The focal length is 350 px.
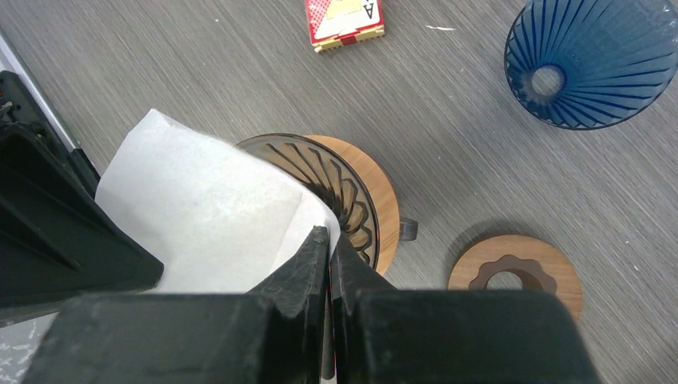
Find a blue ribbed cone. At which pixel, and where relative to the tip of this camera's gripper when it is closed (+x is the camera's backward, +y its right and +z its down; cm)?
(592, 60), offset (-9.7, 18.9, -11.6)

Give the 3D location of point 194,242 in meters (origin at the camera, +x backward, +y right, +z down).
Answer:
(-0.163, -0.066, 0.022)

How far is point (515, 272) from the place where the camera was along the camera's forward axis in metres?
0.285

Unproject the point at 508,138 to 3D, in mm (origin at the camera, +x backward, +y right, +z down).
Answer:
(-295, 149, -50)

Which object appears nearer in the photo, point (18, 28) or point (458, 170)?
point (458, 170)

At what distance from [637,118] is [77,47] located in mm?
561

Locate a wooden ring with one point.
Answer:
(516, 269)

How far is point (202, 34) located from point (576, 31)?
0.332 meters

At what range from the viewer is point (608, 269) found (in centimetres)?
28.1

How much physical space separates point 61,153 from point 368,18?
1.207 ft

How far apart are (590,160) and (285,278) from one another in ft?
0.976

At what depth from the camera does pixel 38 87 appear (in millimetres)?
404

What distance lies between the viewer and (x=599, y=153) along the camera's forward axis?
0.280 m

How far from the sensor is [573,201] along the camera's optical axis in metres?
0.285

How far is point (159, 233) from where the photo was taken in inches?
6.57

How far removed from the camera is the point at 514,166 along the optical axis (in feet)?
0.966

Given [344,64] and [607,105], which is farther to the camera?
[344,64]

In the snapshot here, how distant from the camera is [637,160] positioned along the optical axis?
27.4cm

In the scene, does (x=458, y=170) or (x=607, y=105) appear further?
(x=458, y=170)

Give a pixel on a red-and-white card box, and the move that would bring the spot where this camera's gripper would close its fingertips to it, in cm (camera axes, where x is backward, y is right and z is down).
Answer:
[344, 18], offset (-15.2, 1.1, -17.4)
